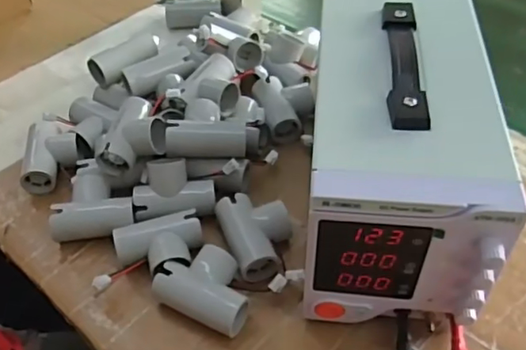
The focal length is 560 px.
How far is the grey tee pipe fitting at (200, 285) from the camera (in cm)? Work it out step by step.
Endpoints: (154, 269), (247, 316)
True span ≈ 8.3 cm
Span in the image = √((247 − 154)² + (316 − 269)²) = 104 px
Depth = focal length × true span / span in the image = 560 × 8.3 / 104 = 44.7 cm
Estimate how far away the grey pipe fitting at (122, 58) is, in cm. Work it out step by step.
Endpoints: (92, 76), (159, 39)
True span ≈ 8.5 cm
Span in the image = √((159 − 92)² + (76 − 39)²) = 77 px
Depth = focal length × true span / span in the image = 560 × 8.5 / 77 = 61.8 cm
